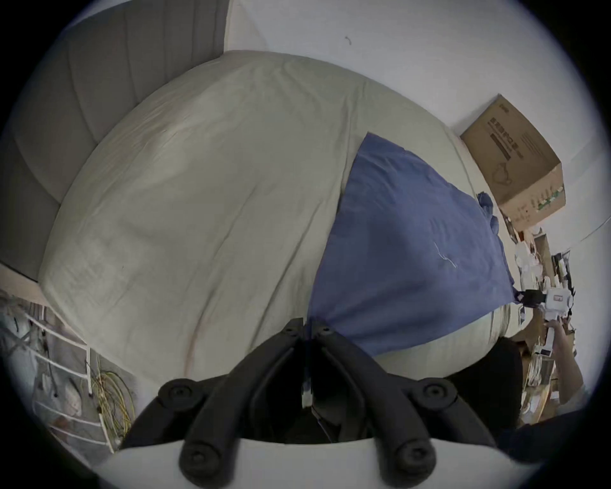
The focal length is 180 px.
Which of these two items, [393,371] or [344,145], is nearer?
[393,371]

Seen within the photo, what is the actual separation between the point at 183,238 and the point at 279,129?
9.49 inches

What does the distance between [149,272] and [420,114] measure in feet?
3.473

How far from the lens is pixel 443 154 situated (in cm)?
45.8

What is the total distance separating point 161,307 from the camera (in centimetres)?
14.7

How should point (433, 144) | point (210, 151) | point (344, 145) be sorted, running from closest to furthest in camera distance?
point (210, 151) < point (344, 145) < point (433, 144)

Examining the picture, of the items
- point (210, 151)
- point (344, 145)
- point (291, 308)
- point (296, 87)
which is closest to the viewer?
point (291, 308)

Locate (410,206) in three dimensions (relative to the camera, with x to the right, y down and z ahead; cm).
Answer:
(18.3, -6.9, 27.7)

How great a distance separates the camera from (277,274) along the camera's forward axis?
192 millimetres

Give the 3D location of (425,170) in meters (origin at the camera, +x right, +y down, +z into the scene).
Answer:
(0.265, -0.166, 0.322)

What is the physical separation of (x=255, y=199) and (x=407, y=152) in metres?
0.341

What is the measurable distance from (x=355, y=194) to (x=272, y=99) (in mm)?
297

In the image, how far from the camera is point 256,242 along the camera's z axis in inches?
7.81

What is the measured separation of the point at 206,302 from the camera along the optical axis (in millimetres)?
163

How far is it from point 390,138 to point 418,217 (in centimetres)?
23.8

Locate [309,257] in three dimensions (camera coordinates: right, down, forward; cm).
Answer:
(0.4, 1.4, 20.8)

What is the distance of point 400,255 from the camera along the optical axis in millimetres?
235

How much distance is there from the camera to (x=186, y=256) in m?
0.171

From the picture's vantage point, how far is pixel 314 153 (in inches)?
10.69

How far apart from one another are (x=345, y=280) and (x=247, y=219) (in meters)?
0.134

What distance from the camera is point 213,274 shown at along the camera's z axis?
0.570 feet

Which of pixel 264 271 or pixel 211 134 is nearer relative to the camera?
pixel 264 271

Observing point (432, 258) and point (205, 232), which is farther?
point (432, 258)
